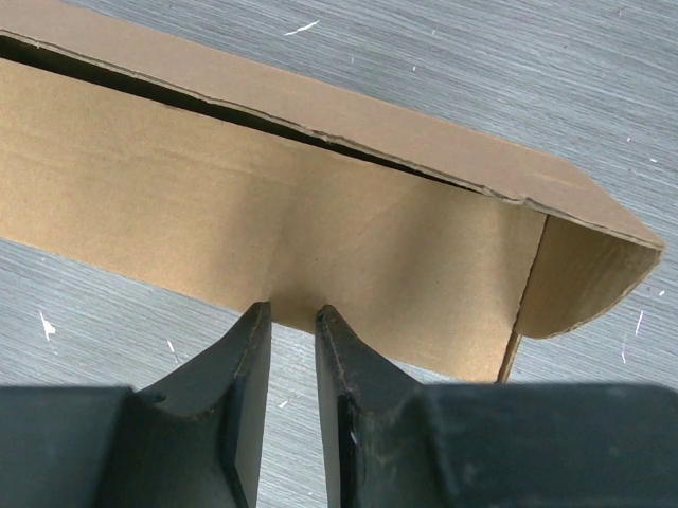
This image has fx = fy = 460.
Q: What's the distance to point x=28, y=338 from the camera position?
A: 33.4 cm
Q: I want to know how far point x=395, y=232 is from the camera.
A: 15.0 cm
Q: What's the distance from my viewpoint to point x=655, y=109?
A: 32.8 cm
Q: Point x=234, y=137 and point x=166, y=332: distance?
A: 23.3 cm
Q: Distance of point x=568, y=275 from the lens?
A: 13.2 cm
